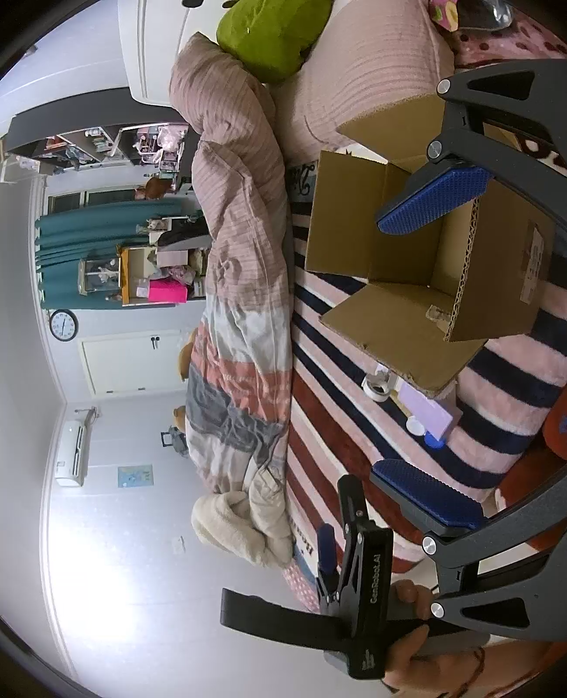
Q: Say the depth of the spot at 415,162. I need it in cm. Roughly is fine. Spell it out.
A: nineteen centimetres
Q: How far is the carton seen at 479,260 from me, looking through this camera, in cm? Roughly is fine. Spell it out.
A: eleven centimetres
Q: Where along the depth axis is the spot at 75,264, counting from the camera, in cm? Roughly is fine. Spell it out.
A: two hundred three centimetres
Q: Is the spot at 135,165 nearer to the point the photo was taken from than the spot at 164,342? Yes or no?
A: yes
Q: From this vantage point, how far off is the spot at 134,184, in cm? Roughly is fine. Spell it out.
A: two hundred seven centimetres
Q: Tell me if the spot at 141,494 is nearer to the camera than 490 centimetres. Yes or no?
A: yes
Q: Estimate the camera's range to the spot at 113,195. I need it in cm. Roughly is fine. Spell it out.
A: two hundred one centimetres
